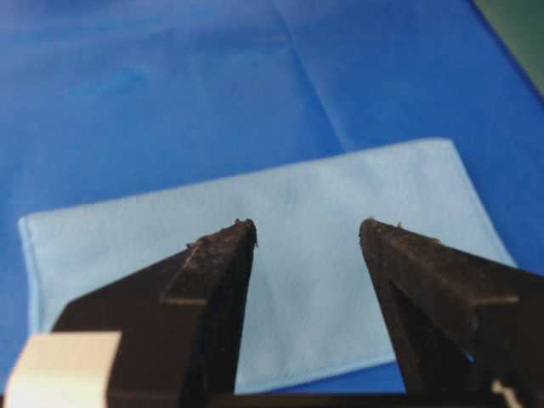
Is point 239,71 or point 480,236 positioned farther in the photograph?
point 239,71

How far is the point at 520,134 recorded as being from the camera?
43.3 cm

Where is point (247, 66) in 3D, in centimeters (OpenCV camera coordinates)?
(-1.8, -12.8, 48.6)

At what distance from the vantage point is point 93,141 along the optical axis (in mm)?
433

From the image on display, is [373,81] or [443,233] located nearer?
[443,233]

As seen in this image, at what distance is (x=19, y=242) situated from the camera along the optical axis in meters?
0.38

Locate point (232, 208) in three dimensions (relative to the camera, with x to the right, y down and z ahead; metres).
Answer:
(-0.024, -0.002, 0.364)

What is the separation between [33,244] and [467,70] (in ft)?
1.23

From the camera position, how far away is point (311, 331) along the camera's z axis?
32.5 centimetres

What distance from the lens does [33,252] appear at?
14.14 inches

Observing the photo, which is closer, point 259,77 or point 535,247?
point 535,247

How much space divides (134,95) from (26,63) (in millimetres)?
112

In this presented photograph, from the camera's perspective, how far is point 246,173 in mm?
385

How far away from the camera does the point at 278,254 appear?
0.35 meters

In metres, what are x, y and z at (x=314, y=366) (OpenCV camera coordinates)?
(0.026, 0.088, 0.313)

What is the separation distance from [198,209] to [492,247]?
19.6cm

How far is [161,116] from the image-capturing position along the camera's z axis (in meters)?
0.45

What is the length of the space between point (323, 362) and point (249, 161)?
0.549ft

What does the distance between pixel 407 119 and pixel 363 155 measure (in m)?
0.06

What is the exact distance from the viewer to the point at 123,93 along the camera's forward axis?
0.47m

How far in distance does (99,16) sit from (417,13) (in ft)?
1.00
